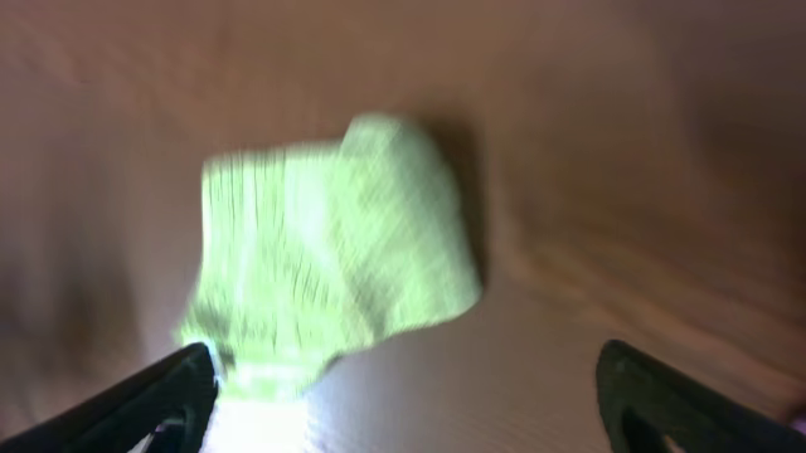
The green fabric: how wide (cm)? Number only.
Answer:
18.9
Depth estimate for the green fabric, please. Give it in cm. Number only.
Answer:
27.1
